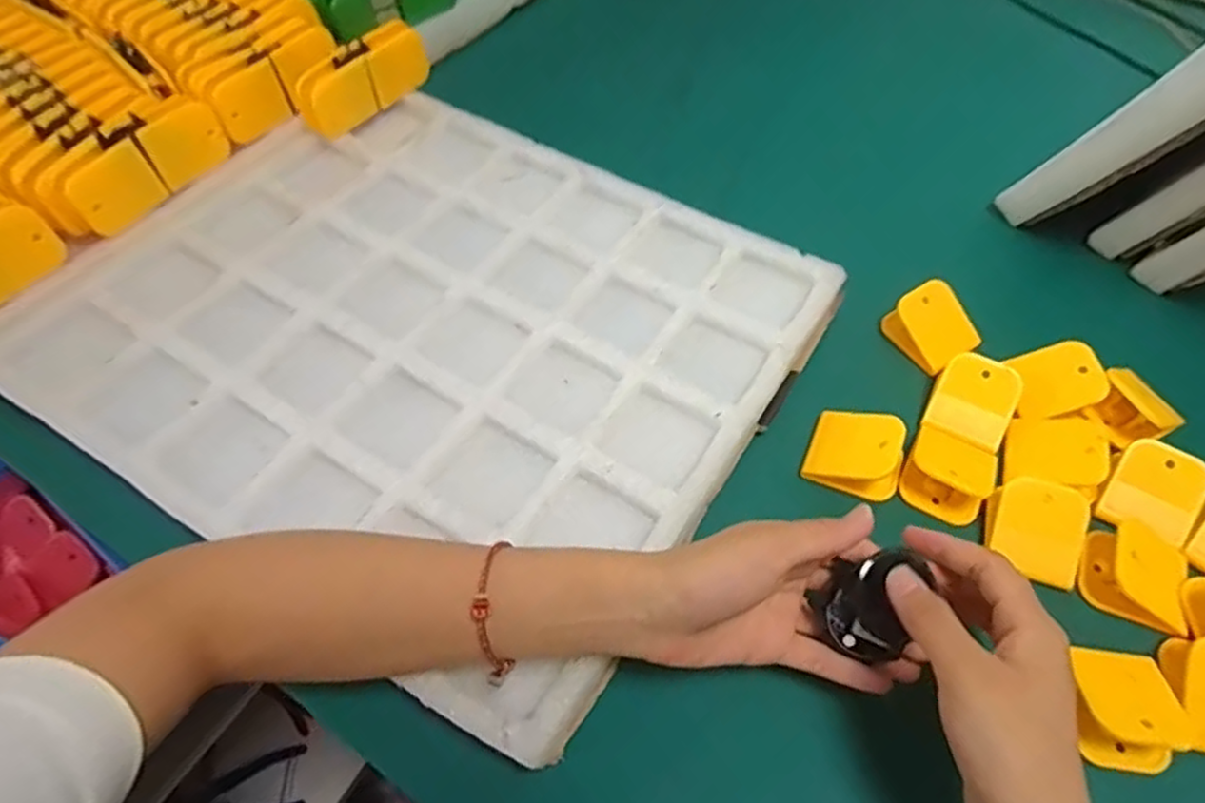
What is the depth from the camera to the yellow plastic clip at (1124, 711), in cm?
35.1
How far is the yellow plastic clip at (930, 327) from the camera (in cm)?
48.6
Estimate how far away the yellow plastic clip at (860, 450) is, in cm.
42.8
